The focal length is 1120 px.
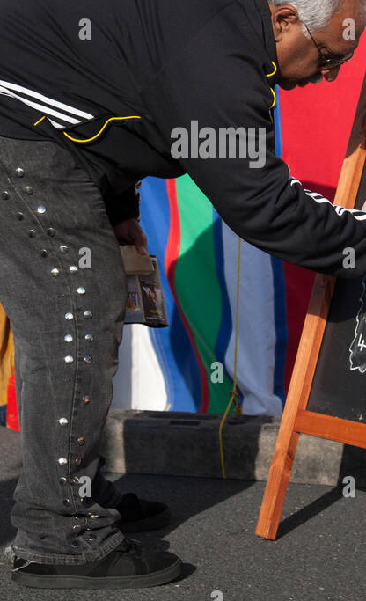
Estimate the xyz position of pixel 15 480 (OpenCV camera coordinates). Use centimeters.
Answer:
(-58, 62, 399)

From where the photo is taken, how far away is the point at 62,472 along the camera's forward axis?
9.58 ft

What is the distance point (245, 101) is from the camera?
2493 millimetres

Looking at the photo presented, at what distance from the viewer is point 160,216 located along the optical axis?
4.53 metres

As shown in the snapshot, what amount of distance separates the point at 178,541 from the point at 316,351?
692 mm

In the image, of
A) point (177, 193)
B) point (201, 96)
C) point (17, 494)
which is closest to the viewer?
point (201, 96)

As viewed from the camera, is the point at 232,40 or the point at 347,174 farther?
the point at 347,174

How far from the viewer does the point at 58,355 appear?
2873 mm

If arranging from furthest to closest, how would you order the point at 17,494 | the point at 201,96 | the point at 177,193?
the point at 177,193 → the point at 17,494 → the point at 201,96

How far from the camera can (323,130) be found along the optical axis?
4.13 meters

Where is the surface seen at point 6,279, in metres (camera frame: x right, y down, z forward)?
(-0.45, -0.06, 2.87)

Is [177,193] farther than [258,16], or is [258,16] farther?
[177,193]

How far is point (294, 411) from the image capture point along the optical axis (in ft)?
10.8

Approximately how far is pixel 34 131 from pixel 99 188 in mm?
238

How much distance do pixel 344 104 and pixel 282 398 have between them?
115 cm

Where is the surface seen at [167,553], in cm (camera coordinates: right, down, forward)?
(-4, 68, 313)

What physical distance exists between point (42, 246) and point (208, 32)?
70 centimetres

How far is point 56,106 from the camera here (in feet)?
8.98

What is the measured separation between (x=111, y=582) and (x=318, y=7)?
1555mm

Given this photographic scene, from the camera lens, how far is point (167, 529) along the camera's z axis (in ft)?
11.5

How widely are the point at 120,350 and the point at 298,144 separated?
1152 millimetres

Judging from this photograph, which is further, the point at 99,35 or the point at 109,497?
the point at 109,497

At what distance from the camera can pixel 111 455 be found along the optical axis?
411 cm
